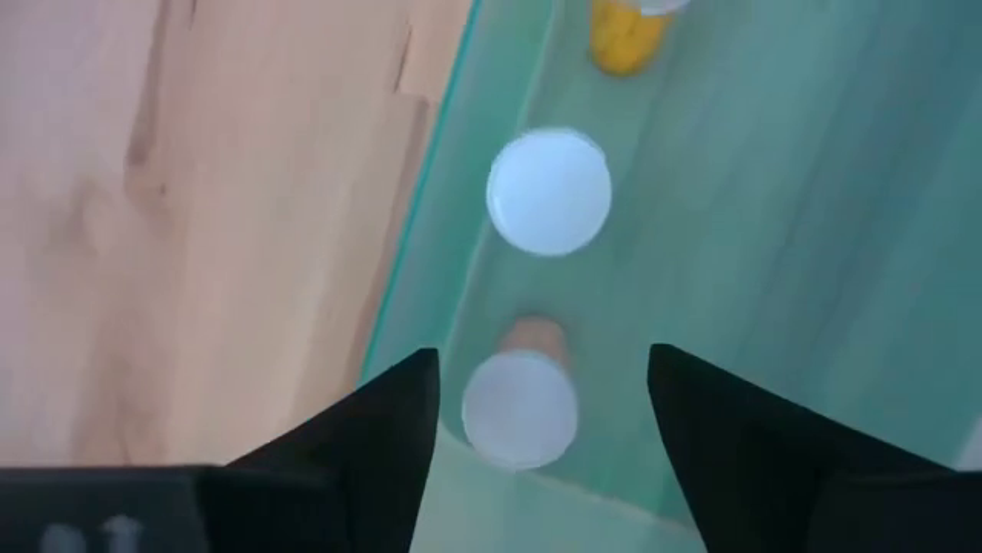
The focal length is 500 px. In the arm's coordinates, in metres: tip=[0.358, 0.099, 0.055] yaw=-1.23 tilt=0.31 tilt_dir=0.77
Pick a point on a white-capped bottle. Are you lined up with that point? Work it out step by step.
White-capped bottle: at (522, 407)
Where the gripper would land: (541, 368)
Gap right in the image ≈ -0.004 m
Gap up in the image ≈ -0.009 m
Image right, in the arm's axes = (cos(yaw), sin(yaw)) = (cos(-1.23), sin(-1.23)) = (0.334, -0.942)
Image up, in the arm's axes = (-sin(yaw), cos(yaw)) = (0.942, 0.334)
Move = gap right × image right + gap up × image up = -0.004 × (0.334, -0.942) + (-0.009) × (0.942, 0.334) = (-0.010, 0.001) m
New position = tip + move = (0.358, 0.099) + (-0.010, 0.001) = (0.348, 0.100) m
Distance to move = √((-0.010)² + 0.001²) = 0.010 m
Lined up (within 0.02 m)? 0.010 < 0.02, so yes
